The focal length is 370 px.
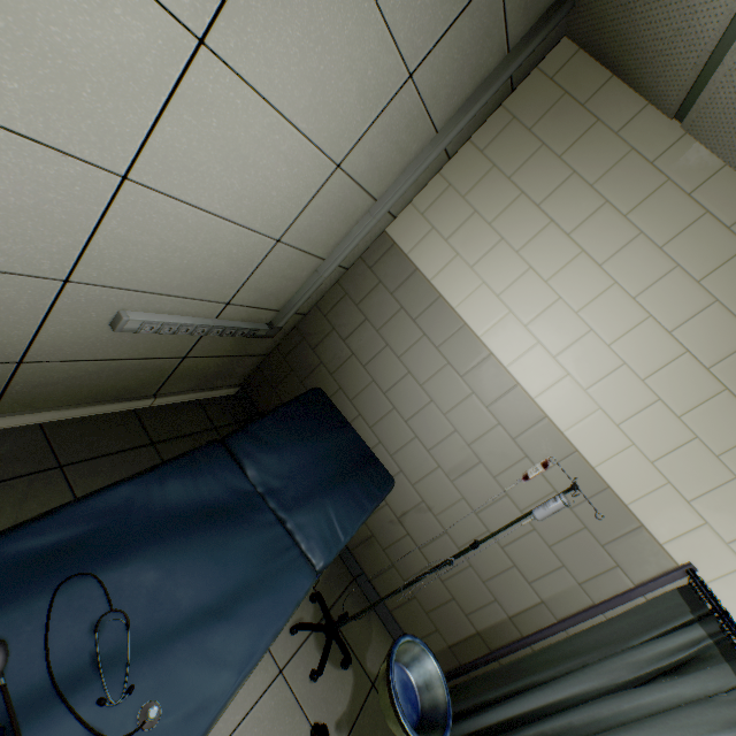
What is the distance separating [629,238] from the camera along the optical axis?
200 cm

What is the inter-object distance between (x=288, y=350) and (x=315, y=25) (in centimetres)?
206

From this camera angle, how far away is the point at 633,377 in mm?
2025

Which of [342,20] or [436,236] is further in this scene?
[436,236]

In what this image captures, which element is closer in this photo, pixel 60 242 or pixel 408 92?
pixel 60 242

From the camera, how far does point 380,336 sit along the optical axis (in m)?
2.63

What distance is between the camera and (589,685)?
5.49 ft

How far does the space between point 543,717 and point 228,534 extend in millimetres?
1795

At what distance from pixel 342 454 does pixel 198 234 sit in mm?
1283

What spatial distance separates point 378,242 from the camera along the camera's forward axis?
2.60 meters

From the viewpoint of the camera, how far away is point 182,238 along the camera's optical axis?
158cm

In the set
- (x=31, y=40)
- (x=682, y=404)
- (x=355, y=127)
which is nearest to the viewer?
(x=31, y=40)

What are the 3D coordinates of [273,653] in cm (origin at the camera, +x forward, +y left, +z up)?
(202, 52, -157)

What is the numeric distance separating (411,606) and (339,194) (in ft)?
9.04

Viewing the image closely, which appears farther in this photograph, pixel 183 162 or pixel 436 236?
pixel 436 236

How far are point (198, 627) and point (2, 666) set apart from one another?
0.45 m

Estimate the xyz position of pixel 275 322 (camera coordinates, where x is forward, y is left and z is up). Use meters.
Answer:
(2.60, 0.65, 0.32)

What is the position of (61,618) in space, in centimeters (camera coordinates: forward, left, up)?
(92, 76, -62)

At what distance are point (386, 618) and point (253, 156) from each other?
3.00 m

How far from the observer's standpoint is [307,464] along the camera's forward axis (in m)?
1.85

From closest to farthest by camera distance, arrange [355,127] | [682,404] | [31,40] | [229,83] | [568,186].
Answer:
[31,40]
[229,83]
[355,127]
[682,404]
[568,186]

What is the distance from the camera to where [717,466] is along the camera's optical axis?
1.90 metres

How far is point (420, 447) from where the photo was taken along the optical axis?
2.55 m
